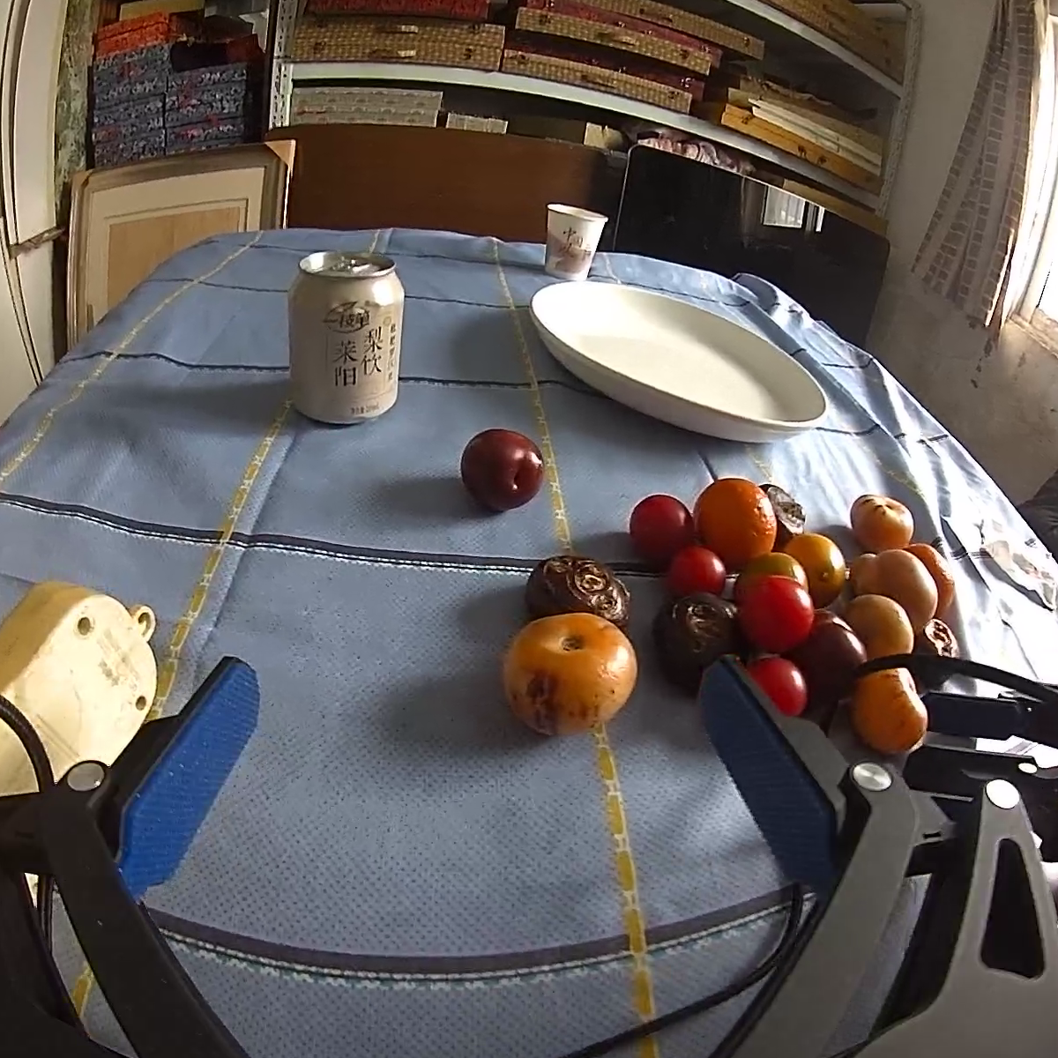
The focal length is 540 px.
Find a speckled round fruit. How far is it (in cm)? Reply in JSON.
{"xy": [571, 669], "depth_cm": 16.0}
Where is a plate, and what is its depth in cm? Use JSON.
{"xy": [659, 354], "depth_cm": 44.8}
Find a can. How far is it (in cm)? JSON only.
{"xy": [346, 299], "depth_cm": 25.4}
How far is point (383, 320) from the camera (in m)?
0.271
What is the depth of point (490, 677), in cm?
19.3
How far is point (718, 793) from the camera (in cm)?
15.7
